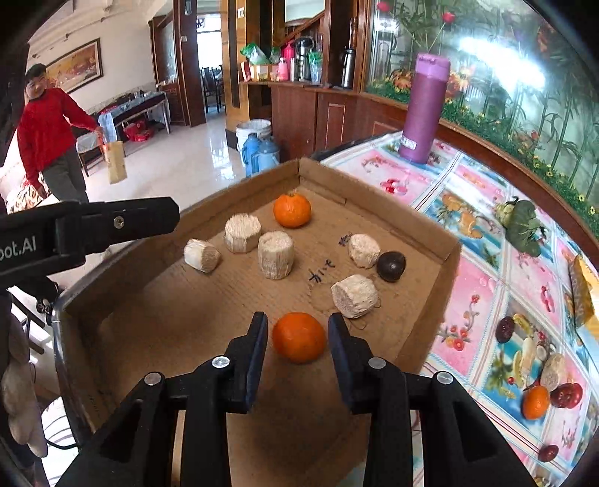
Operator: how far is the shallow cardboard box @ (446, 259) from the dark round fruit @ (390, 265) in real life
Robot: approximately 71 mm
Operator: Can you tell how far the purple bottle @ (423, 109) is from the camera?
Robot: approximately 288 mm
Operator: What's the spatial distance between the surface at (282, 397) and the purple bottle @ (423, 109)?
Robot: approximately 443 mm
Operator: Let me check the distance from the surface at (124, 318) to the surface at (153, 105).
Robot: approximately 3675 mm
